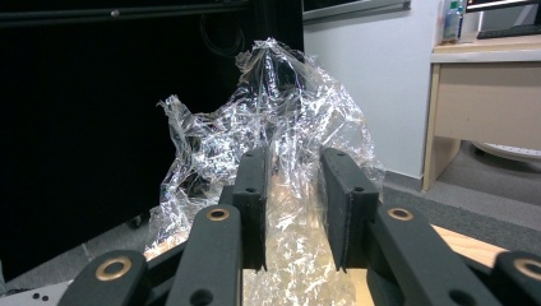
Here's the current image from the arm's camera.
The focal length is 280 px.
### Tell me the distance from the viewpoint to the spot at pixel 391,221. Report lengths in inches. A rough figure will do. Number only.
3

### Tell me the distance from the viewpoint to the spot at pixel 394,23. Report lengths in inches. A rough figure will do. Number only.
49

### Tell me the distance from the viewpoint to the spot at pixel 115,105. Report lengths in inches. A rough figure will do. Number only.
44

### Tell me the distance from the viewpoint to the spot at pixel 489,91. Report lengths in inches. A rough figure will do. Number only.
45

